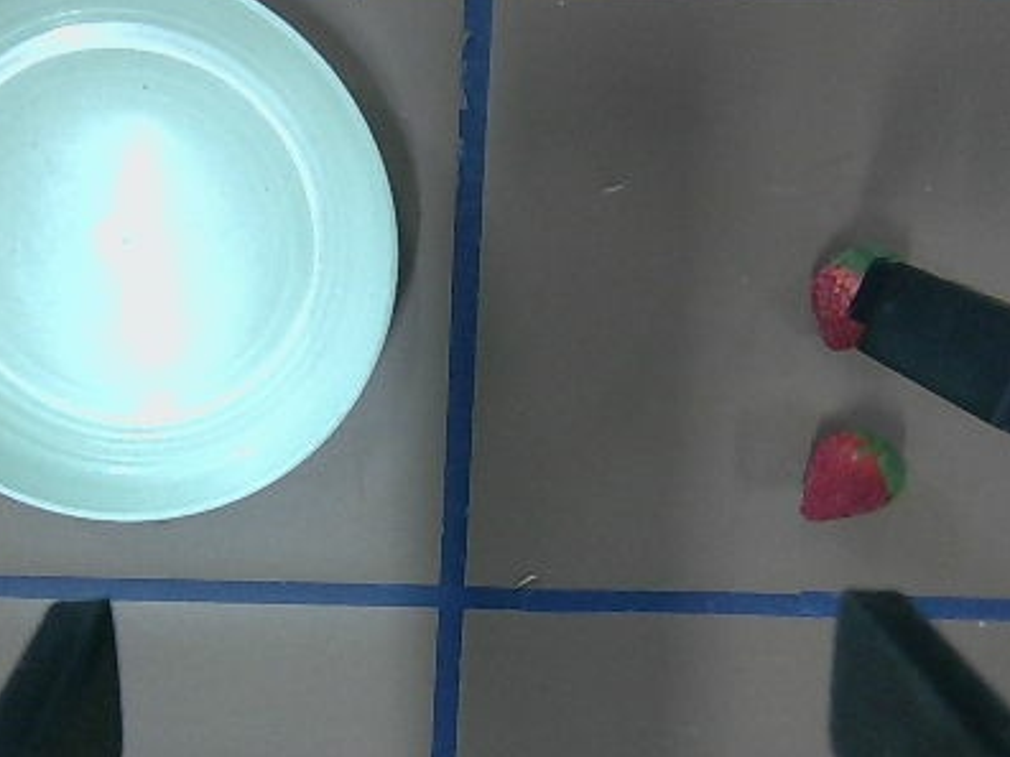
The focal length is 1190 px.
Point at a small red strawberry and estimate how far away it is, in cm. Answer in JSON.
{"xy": [858, 472], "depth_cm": 43.7}
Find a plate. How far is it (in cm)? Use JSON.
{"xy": [108, 212], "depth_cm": 42.3}
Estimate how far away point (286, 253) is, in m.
0.426
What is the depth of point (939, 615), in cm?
47.3
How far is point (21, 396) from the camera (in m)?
0.440
